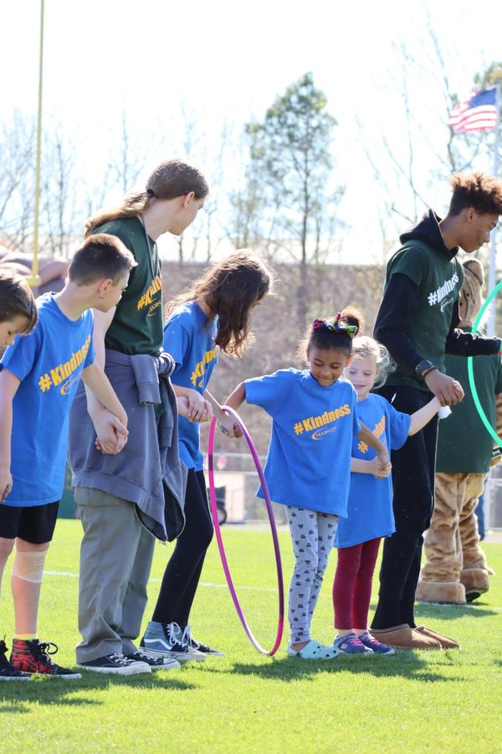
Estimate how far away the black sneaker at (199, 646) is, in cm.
1036.3
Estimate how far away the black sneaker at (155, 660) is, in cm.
932.9
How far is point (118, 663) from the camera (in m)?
8.841
